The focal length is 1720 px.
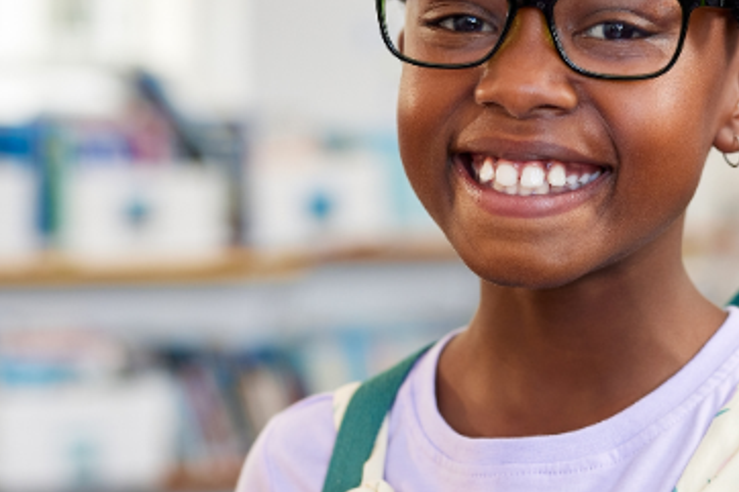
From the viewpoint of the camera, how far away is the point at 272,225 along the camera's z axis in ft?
12.4

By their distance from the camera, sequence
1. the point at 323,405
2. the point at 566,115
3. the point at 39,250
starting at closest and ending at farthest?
the point at 566,115 < the point at 323,405 < the point at 39,250

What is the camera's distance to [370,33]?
4.23 meters

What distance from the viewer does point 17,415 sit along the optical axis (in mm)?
3502

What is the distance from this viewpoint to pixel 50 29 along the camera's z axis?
4.19 m

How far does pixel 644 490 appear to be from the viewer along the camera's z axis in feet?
2.95

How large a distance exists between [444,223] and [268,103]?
131 inches

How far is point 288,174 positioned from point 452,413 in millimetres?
2814

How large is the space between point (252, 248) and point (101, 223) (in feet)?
1.15

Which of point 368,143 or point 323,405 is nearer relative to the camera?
point 323,405

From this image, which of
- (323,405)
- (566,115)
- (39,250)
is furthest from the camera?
(39,250)

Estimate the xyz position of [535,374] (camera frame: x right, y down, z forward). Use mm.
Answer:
(92, 71, 949)

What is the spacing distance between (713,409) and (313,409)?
258mm

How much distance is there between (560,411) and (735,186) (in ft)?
12.3

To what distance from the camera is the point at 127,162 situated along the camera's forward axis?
3.65 metres

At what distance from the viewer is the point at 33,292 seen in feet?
12.2

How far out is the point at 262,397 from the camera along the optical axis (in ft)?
12.4

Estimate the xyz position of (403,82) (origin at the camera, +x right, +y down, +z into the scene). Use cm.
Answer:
(2, -9, 93)

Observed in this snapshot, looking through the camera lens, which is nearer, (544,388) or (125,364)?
(544,388)

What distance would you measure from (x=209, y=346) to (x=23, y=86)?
31.7 inches

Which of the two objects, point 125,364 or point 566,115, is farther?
point 125,364

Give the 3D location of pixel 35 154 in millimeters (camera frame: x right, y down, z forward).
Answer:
(-679, -189, 3598)

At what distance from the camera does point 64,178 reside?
3.60m
